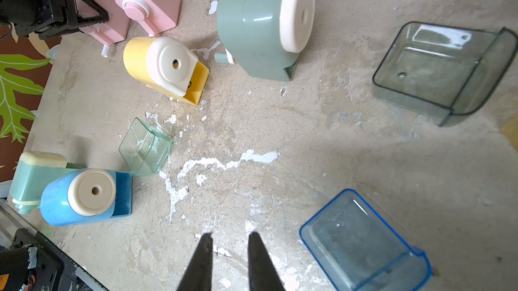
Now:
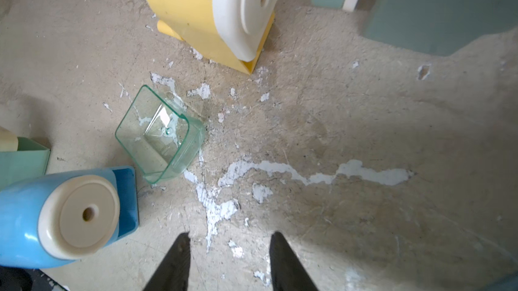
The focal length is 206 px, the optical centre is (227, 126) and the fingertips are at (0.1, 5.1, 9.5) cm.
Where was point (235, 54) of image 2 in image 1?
[175, 94]
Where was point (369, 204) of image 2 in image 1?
[257, 177]
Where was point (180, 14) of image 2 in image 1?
[141, 76]
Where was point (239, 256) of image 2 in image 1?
[187, 225]
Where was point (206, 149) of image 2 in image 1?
[172, 155]
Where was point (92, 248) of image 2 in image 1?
[97, 210]
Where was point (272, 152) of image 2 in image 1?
[207, 151]
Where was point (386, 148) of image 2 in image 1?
[265, 139]
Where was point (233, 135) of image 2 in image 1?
[187, 144]
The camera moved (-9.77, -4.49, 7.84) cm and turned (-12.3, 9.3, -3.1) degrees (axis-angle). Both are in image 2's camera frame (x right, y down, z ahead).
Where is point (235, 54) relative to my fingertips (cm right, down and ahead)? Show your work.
Same point in image 1: (175, 94)
Lens distortion: small
With the camera's turn undone = (175, 94) rotated by (12.3, -9.3, 3.1) degrees = (136, 39)
Parallax in x = 136 - 235 = -99 px
Pixels from centre = 136 - 227 = -91 px
Depth = (focal length · move right - pixels from centre · move ahead) / parallax = (206 · (-9.77) - (-91) · 7.84) / (-99) = (-2012.62 - (-713.44)) / (-99) = -1299.18 / (-99) = 13.1 cm
Right of the camera ≈ 0.5 cm
Down from the camera ≈ -4.3 cm
Offset = (right, down, depth) - fingertips = (0.5, -4.3, 13.1) - (0.1, 5.1, 9.5) = (0.4, -9.4, 3.6) cm
Between the fingers? no
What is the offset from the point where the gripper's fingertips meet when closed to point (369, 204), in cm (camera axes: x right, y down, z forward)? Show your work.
Same point in image 1: (257, 177)
Lens distortion: small
With the camera's turn undone = (257, 177) rotated by (12.3, -9.3, 3.1) degrees = (221, 132)
Parallax in x = 221 - 369 = -148 px
Pixels from centre = 221 - 227 = -6 px
Depth = (focal length · move right - pixels from centre · move ahead) / parallax = (206 · (-9.77) - (-6) · 7.84) / (-148) = (-2012.62 - (-47.04)) / (-148) = -1965.58 / (-148) = 13.3 cm
Right of the camera ≈ 9.2 cm
Down from the camera ≈ 4.7 cm
Offset = (right, down, depth) - fingertips = (9.2, 4.7, 13.3) - (0.1, 5.1, 9.5) = (9.1, -0.4, 3.8) cm
Between the fingers? no
